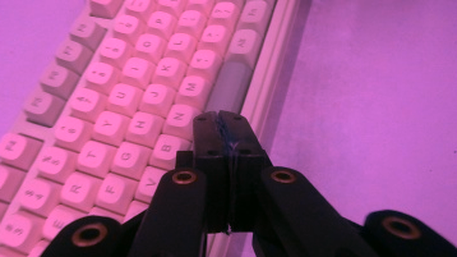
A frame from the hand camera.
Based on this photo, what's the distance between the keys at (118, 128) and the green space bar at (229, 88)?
My estimate is 6cm.
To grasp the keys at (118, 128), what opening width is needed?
I'd put it at 2cm.
